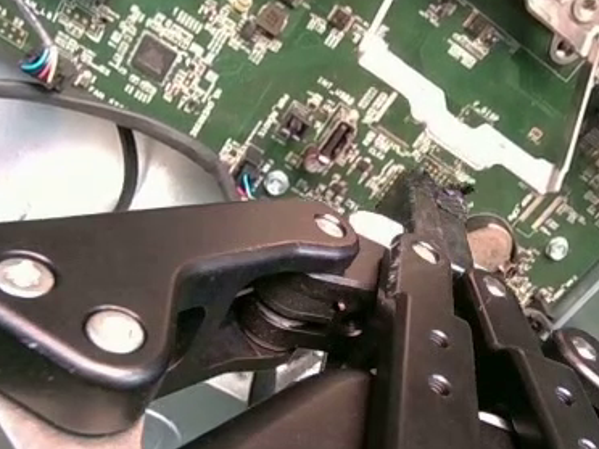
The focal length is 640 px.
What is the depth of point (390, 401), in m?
0.077
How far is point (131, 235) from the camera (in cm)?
8.6
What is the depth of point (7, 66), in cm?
20.3
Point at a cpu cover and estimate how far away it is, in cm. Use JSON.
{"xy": [438, 113], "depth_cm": 20.3}
